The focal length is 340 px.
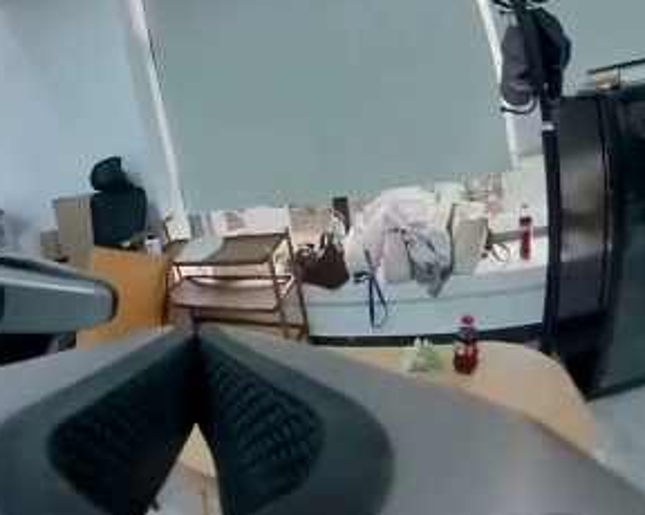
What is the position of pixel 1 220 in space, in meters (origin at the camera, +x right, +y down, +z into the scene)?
(-2.141, -0.123, 1.622)

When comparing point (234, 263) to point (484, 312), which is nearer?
point (234, 263)

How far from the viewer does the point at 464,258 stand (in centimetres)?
150.4

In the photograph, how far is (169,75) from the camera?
156.3cm

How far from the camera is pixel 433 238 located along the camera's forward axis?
4.997 feet

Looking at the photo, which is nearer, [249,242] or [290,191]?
[249,242]

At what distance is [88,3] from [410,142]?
6.485 feet

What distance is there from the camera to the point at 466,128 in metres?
1.49

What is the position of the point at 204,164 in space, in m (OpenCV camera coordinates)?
(-0.638, -0.506, 1.748)

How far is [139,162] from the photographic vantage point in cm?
158.6

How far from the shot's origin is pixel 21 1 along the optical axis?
1.26 metres

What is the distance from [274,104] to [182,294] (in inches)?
41.74

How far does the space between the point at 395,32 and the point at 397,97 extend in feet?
0.97

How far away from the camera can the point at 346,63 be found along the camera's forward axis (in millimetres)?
1435

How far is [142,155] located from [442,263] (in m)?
1.56

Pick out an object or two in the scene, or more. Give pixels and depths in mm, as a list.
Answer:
- bottle (464, 345): 885 mm

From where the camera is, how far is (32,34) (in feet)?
4.46
